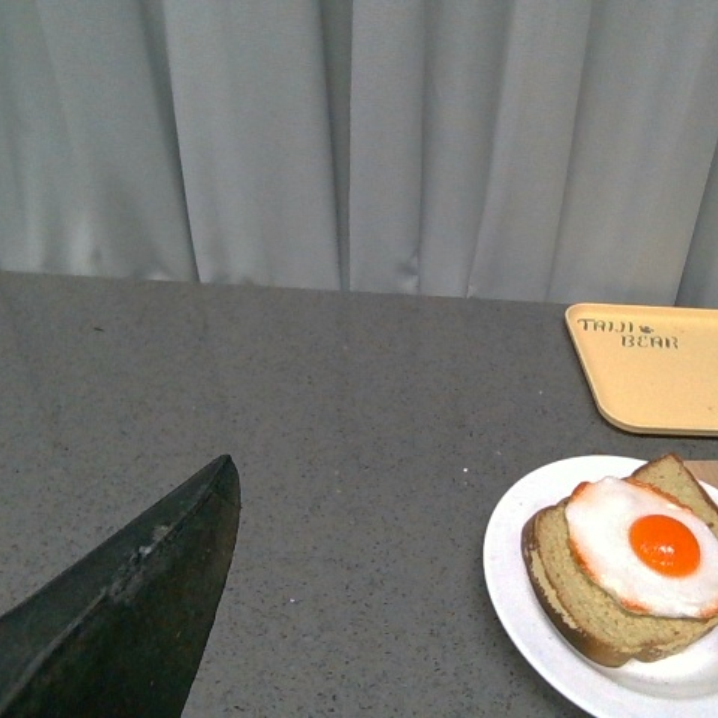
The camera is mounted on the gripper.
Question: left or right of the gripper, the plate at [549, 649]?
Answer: That's right.

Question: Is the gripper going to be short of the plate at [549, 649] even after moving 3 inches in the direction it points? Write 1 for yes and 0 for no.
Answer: 1

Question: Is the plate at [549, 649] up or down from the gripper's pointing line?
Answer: Move down.

